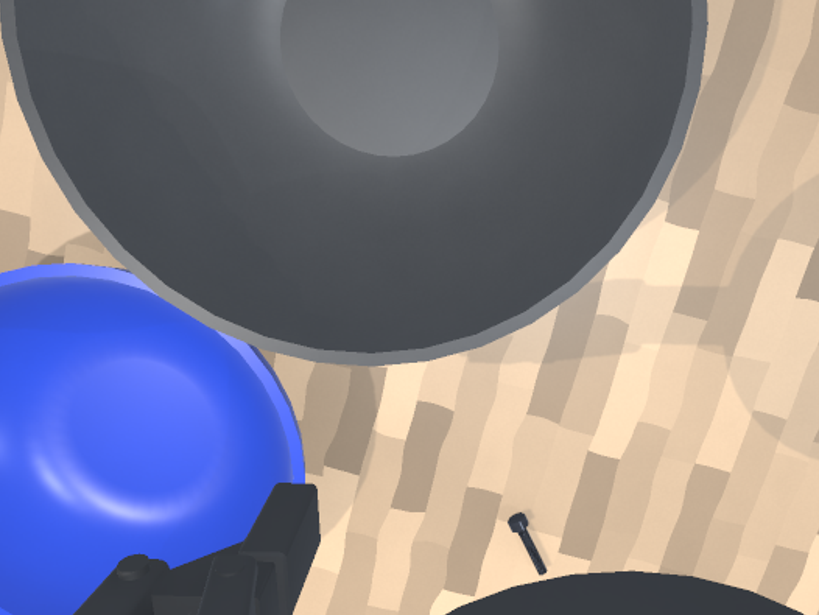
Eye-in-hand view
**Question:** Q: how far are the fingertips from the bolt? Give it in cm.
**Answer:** 8 cm

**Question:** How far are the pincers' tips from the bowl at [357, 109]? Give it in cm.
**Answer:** 11 cm

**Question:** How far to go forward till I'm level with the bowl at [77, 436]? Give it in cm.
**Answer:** 7 cm

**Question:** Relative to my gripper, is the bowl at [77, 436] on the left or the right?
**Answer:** left

